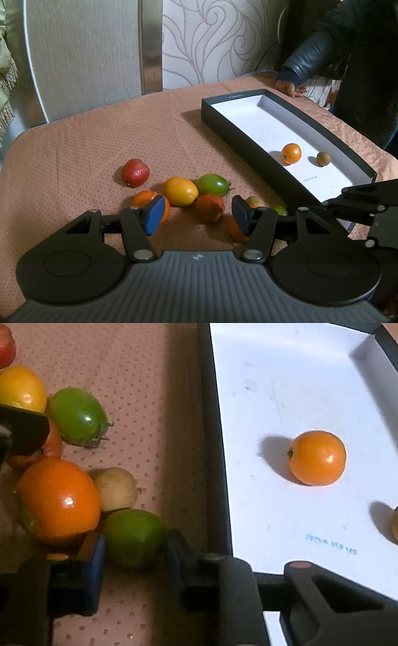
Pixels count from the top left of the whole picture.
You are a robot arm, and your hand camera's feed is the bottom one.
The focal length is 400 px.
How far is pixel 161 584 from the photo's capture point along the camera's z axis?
178 mm

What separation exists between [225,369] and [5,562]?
0.204 meters

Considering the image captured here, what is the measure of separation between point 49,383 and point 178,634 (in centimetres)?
17.9

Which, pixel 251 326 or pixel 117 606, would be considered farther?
pixel 251 326

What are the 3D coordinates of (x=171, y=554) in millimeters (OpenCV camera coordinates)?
(-8, 22, 125)

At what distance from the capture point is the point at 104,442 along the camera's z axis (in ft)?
0.731

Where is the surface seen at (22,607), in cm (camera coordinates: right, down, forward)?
(-3.3, 2.5, 7.0)

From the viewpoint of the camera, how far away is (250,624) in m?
0.071

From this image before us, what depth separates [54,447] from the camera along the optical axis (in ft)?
0.628

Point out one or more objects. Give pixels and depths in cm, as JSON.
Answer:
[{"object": "large orange", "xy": [58, 509], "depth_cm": 15.5}, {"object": "small orange", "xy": [316, 457], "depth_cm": 21.3}, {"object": "box", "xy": [238, 457], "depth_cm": 23.5}]

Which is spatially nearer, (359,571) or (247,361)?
(359,571)

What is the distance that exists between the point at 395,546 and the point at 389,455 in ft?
0.263

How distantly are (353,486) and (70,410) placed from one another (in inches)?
6.97

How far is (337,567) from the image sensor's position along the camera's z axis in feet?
0.663

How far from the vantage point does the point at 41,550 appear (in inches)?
6.82

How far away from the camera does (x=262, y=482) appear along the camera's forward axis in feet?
0.744

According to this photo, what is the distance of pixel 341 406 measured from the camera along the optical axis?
0.294 m

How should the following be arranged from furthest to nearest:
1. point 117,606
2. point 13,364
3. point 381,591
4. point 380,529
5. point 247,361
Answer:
point 247,361, point 13,364, point 380,529, point 381,591, point 117,606
